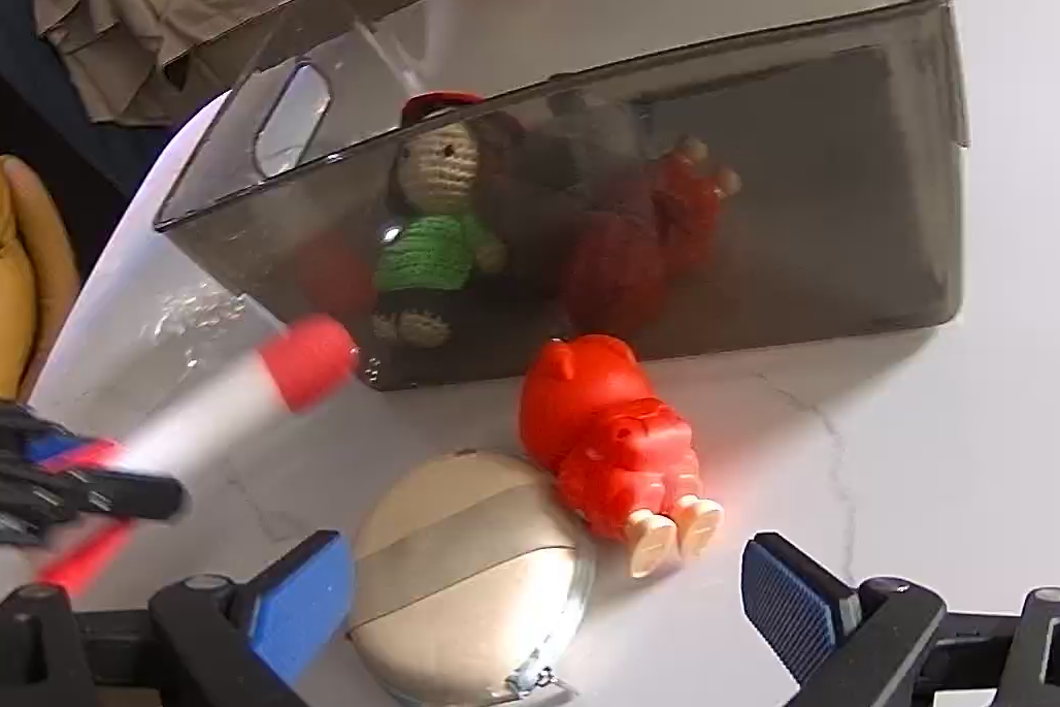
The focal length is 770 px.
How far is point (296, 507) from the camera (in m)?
0.375
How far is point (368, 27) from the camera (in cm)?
40.0
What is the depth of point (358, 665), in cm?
30.5
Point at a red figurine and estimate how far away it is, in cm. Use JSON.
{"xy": [620, 458], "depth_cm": 25.0}
